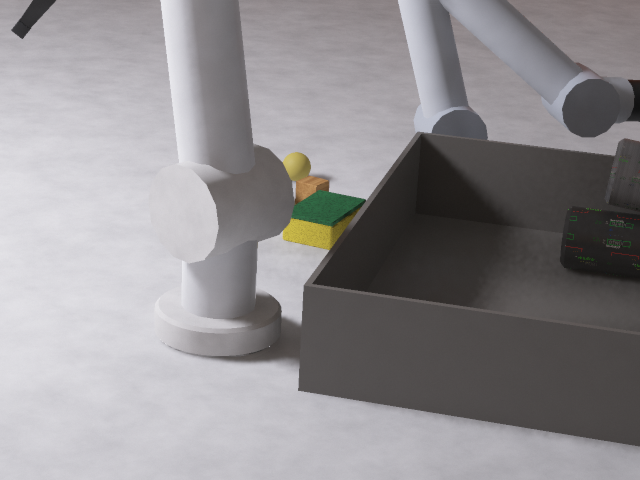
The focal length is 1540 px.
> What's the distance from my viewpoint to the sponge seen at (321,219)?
approx. 2.01 meters
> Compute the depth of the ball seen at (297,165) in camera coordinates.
approx. 2.25 meters
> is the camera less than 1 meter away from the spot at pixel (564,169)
no
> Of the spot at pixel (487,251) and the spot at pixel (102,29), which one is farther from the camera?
the spot at pixel (102,29)
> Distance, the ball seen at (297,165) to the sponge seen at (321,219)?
approx. 0.26 meters
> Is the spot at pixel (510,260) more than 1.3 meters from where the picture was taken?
yes
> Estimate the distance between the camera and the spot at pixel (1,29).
approx. 3.07 meters
